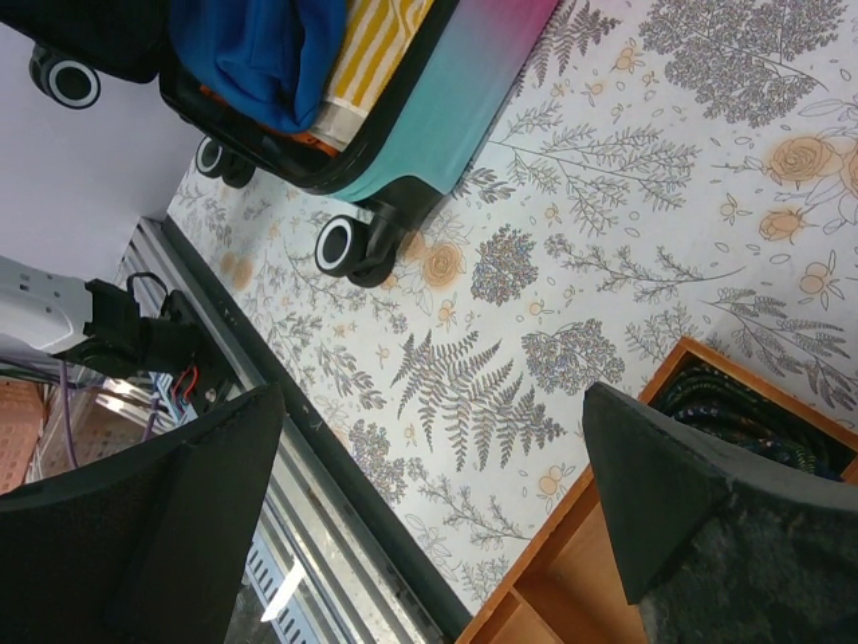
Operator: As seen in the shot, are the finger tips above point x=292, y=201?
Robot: No
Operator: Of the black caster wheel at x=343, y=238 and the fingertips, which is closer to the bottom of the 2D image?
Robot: The fingertips
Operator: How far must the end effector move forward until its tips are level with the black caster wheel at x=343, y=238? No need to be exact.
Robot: 26 cm
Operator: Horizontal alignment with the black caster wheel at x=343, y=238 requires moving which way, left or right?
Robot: Left
